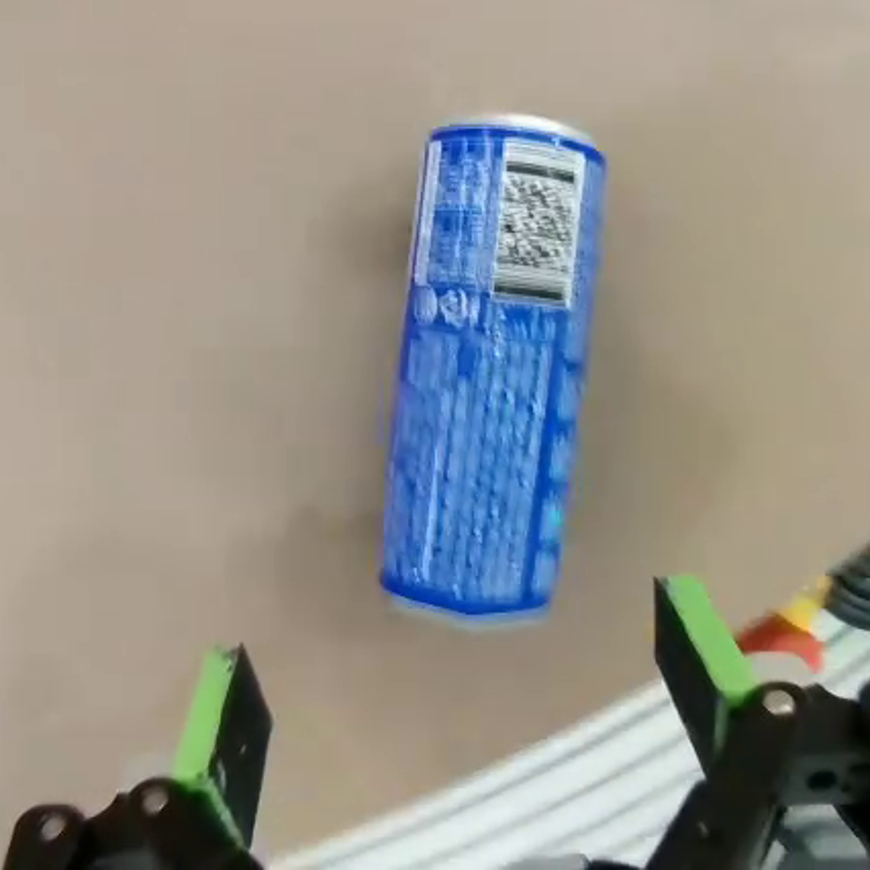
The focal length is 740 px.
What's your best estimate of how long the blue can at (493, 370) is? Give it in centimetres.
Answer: 13.1 centimetres.
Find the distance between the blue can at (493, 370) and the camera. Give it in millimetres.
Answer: 186 millimetres.
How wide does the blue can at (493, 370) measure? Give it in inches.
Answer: 1.9 inches.
